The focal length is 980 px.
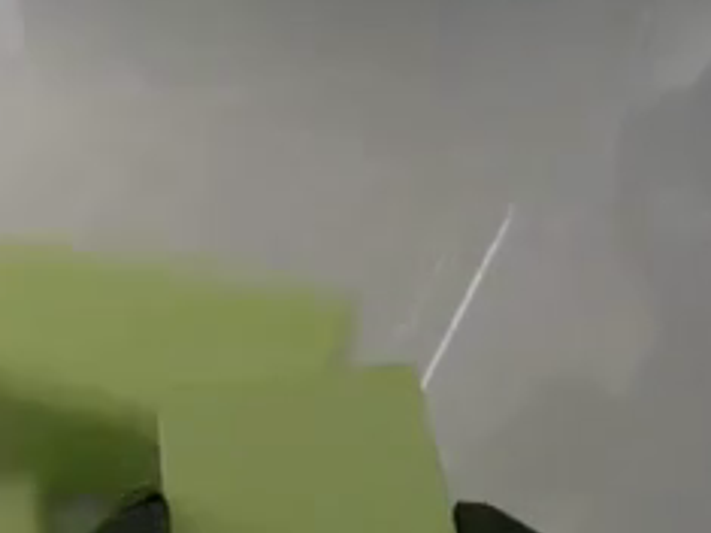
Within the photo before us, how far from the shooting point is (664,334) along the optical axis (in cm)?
18.5

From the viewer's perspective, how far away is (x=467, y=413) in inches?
6.72

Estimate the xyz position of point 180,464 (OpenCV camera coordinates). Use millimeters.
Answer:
(-19, 21, 102)

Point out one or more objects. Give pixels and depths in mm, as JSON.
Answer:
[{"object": "lime green cube", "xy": [298, 522], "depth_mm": 99}]

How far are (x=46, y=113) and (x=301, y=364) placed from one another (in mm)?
111

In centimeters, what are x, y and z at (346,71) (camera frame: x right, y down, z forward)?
(-0.3, -4.4, 23.2)

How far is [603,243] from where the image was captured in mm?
200

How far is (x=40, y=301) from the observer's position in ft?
0.478

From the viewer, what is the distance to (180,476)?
0.101m

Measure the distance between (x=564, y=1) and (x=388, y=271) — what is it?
0.326 feet

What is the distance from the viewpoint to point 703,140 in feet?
0.727

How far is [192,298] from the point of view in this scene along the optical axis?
14.7 centimetres

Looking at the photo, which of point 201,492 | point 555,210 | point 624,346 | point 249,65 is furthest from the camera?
point 249,65

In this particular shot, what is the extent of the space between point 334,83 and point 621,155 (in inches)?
2.53

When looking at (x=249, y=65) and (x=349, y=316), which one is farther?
(x=249, y=65)

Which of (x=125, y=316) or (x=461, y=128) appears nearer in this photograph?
(x=125, y=316)

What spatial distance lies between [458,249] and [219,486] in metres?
0.105

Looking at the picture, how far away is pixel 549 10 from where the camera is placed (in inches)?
9.88
